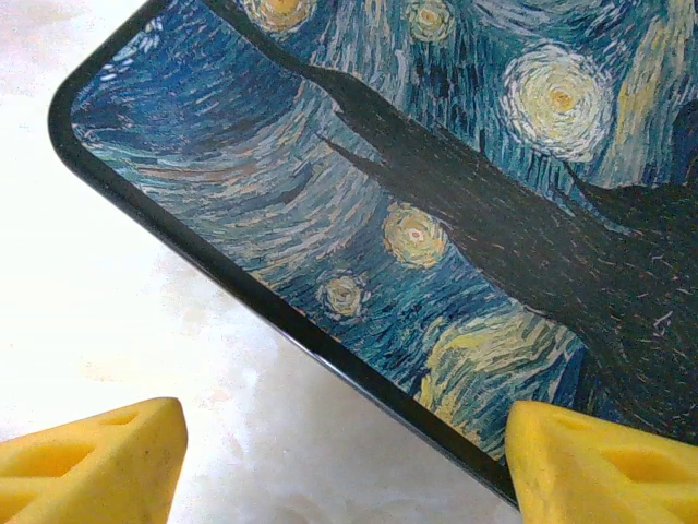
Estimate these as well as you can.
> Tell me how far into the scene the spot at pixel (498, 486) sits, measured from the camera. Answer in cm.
Roughly 9.1 cm.
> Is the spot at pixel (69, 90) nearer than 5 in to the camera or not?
Yes.
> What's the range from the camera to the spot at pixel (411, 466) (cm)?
Roughly 17.4 cm.
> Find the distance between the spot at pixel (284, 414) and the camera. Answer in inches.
Roughly 6.6 in.
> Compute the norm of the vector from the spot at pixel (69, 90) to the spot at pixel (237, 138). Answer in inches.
Roughly 1.4 in.
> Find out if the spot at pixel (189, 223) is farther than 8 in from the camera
No.
